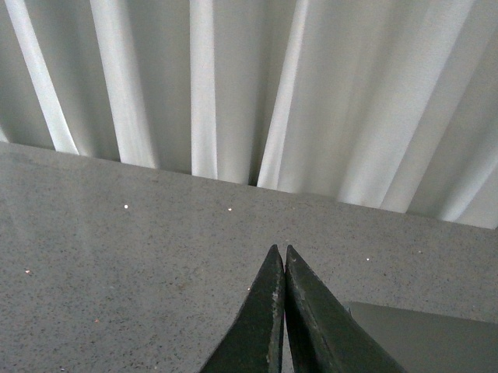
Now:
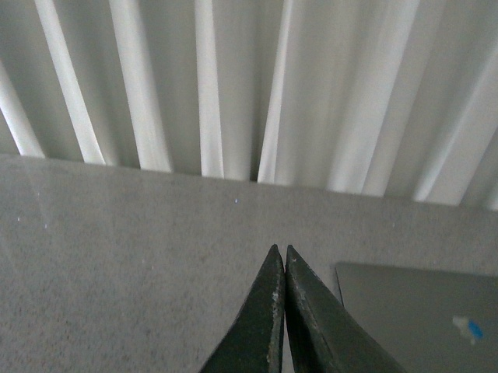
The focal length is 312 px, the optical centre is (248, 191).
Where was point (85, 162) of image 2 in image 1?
[56, 150]
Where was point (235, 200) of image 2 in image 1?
[229, 209]
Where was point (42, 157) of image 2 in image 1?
[4, 141]
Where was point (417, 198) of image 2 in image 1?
[446, 218]
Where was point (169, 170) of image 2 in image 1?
[153, 166]
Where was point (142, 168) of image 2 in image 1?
[122, 161]
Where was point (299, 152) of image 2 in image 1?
[310, 155]
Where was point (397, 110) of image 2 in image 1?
[436, 111]
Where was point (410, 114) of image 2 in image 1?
[451, 117]
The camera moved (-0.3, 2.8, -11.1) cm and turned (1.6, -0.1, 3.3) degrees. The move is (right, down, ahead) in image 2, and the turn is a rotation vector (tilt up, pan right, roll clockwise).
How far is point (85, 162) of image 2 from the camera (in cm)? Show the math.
Match in image 1: (56, 150)
Lens distortion: small
Without the rotation = (56, 150) rotated by (-1.6, 0.1, -3.3) degrees = (55, 170)
Parallax in x = 55 - 85 = -30 px
Pixels from centre = 55 - 248 = -193 px
Depth = (focal length * move right - pixels from centre * move ahead) / parallax = (312 * (-0.3) - (-193) * (-11.1)) / (-30) = (-93.6 - 2142.3) / (-30) = -2235.9 / (-30) = 74.5 cm
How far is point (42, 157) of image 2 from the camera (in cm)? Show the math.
Match in image 1: (4, 141)
Lens distortion: small
Without the rotation = (4, 141) rotated by (-1.6, 0.1, -3.3) degrees = (4, 164)
Parallax in x = 4 - 42 = -38 px
Pixels from centre = 4 - 248 = -244 px
Depth = (focal length * move right - pixels from centre * move ahead) / parallax = (312 * (-0.3) - (-244) * (-11.1)) / (-38) = (-93.6 - 2708.4) / (-38) = -2802 / (-38) = 73.7 cm
